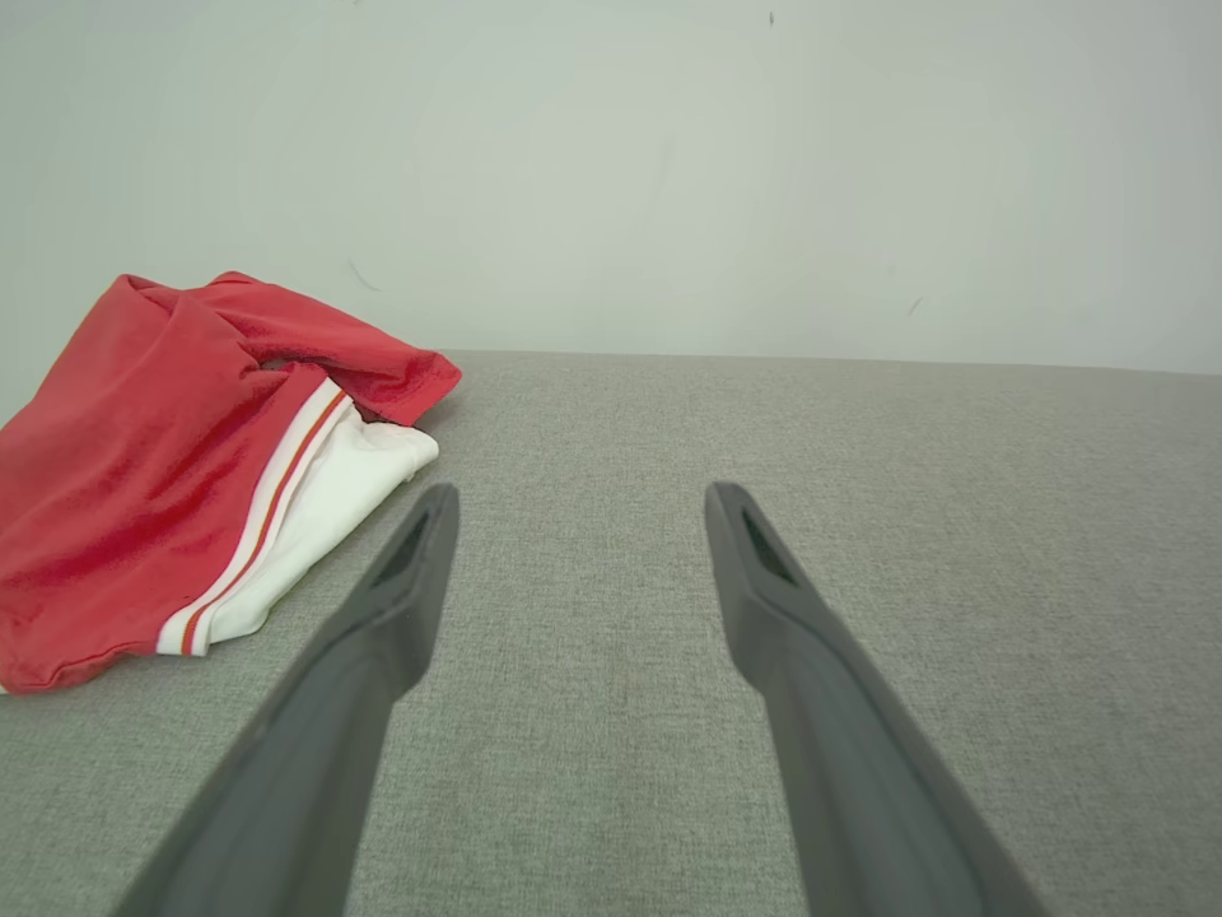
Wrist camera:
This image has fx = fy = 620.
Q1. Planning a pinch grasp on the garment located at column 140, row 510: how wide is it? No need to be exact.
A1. About 226 mm.

